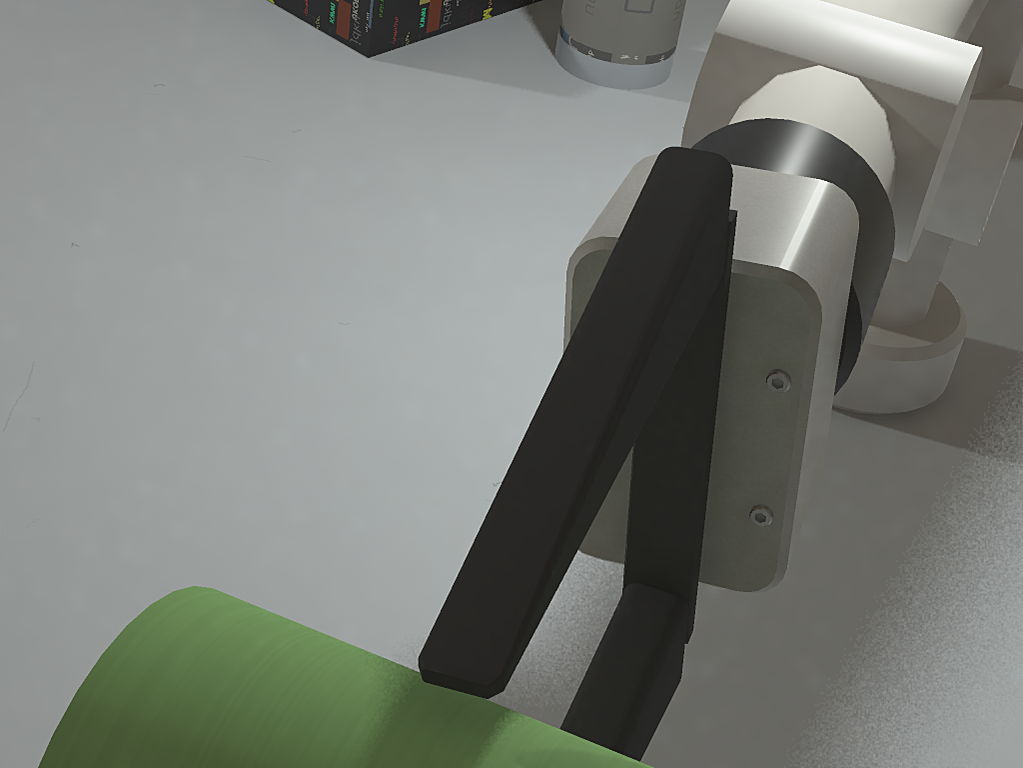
Which one is more in the foreground, the spot at pixel (671, 579) or the spot at pixel (581, 20)?
Answer:
spot at pixel (671, 579)
Check: the spot at pixel (220, 111) nearer than 19 in to camera? (yes/no)
Answer:
No.
Tell me how far into the scene the spot at pixel (144, 739) sits, measured from the camera. (Unit: inches) Leave out the unit.
Answer:
8.8
For this image, determine the depth of the spot at pixel (440, 593). (Unit: inches) Leave out the unit.
Answer:
23.0
Of the spot at pixel (540, 78) and the spot at pixel (800, 108), which is a longer way from the camera?
Answer:
spot at pixel (540, 78)
how far between the spot at pixel (220, 111) and the spot at pixel (440, 593)
(Unit: inches) Leave out the unit.
Answer:
13.8
